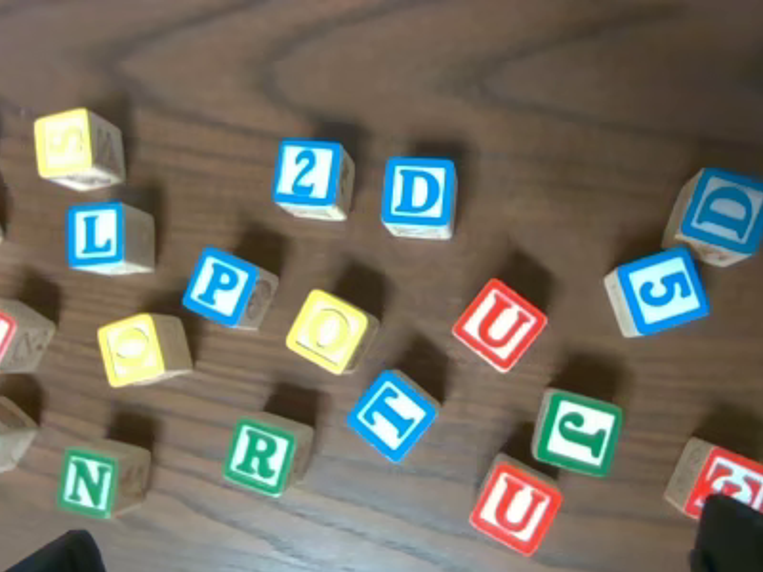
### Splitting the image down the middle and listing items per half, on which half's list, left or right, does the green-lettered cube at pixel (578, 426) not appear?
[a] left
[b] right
[a]

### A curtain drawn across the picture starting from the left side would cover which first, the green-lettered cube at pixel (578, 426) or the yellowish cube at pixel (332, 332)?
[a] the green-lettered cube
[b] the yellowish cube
[b]

